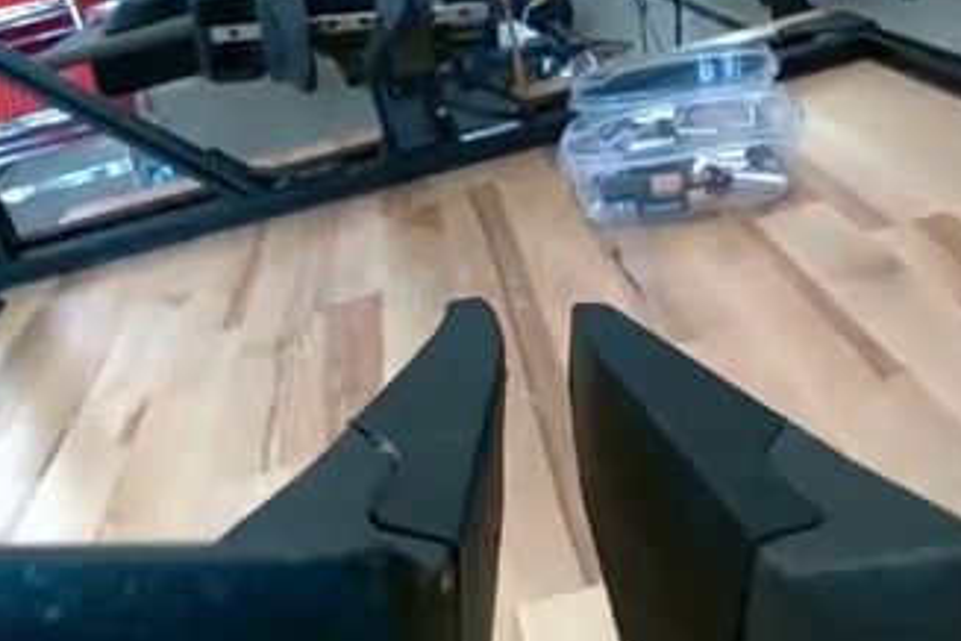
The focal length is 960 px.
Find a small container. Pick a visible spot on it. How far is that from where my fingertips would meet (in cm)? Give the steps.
Where the fingertips would meet: pixel (544, 347), depth ~ 10.9 cm
Small container: pixel (683, 133), depth ~ 62.6 cm
Ahead = object depth - fingertip depth = 62.6 - 10.9 = 51.7 cm
Right of the fingertips ~ 14.1 cm
Down from the fingertips ~ -5.2 cm
Total distance = sqrt(ahead**2 + right**2 + down**2) = sqrt(51.7**2 + 14.1**2 + (-5.2)**2) = 53.8 cm
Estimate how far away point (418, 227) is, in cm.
66.5
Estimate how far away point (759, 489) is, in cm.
6.4
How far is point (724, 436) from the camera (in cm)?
7.2
